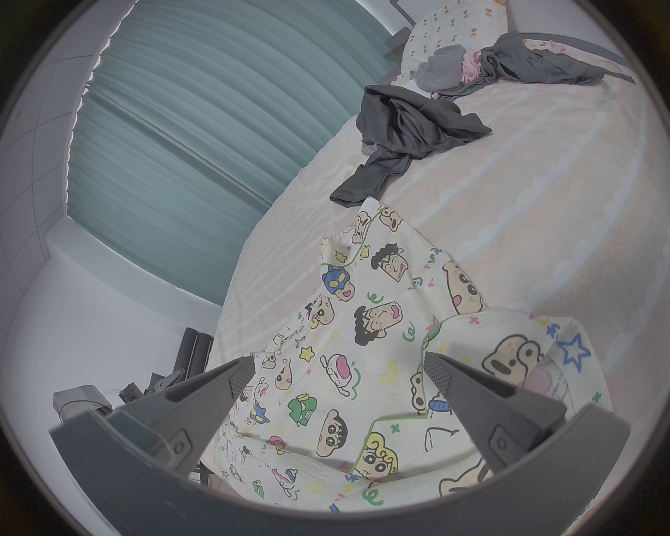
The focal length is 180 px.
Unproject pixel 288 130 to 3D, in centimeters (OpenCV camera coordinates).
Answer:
(-34.4, -101.1, 110.6)

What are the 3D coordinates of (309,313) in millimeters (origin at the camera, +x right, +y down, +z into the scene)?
(-40, 74, 285)

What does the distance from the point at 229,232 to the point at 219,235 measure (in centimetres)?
11.4

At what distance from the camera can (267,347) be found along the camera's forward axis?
0.340 m

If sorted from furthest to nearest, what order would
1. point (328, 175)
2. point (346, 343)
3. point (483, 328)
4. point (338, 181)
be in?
1. point (328, 175)
2. point (338, 181)
3. point (346, 343)
4. point (483, 328)

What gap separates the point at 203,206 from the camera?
53.53 inches

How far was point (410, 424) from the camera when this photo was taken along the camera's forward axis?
0.349 ft

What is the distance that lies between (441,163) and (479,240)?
0.157 m

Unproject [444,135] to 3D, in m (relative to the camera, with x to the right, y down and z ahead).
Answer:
(0.173, -0.208, 0.216)

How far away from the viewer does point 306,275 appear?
0.365 metres

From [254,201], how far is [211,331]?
1693 millimetres

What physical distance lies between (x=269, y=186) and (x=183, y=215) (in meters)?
0.924

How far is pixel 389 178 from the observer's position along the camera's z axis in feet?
0.995

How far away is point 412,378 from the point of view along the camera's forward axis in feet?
0.423

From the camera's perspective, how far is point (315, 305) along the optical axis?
0.259m

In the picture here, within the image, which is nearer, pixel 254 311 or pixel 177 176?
pixel 254 311

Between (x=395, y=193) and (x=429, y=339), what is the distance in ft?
0.757

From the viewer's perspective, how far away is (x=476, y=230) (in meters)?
0.155

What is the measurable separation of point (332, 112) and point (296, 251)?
124.4cm

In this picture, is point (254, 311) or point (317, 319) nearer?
point (317, 319)

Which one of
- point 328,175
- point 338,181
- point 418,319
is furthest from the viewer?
point 328,175

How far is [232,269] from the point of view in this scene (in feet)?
6.293

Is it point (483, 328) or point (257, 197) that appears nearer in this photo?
point (483, 328)
